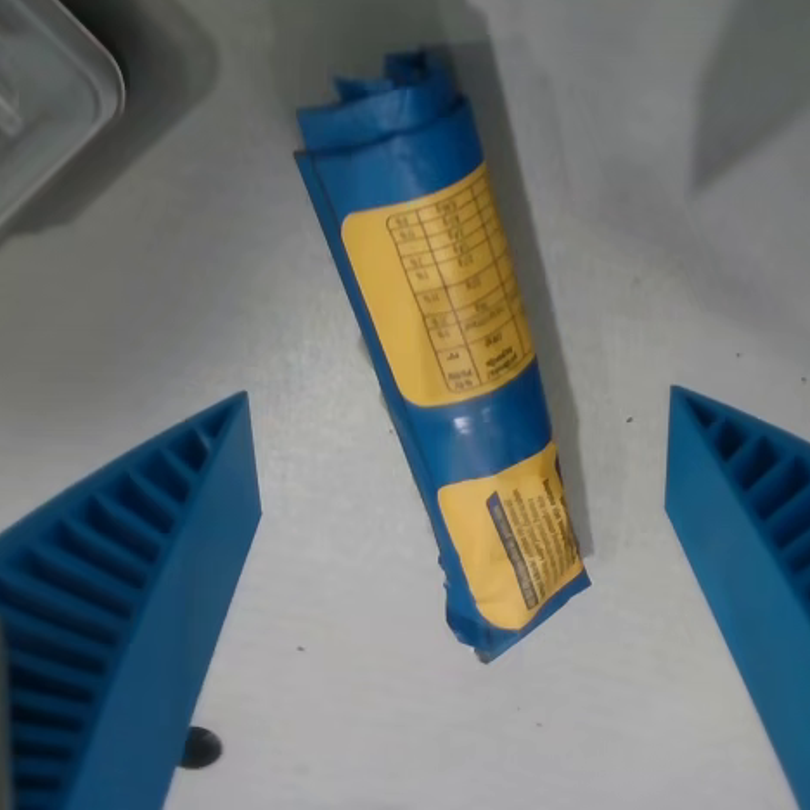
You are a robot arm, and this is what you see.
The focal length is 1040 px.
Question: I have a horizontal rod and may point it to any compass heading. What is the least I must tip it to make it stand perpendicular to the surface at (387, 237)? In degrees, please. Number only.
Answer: 73

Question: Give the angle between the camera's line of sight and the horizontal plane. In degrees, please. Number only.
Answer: 63

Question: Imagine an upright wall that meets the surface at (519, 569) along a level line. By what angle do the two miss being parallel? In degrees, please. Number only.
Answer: 81

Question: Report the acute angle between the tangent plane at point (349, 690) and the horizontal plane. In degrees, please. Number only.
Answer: 0

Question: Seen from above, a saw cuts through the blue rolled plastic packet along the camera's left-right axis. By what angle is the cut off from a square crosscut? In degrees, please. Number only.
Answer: 19

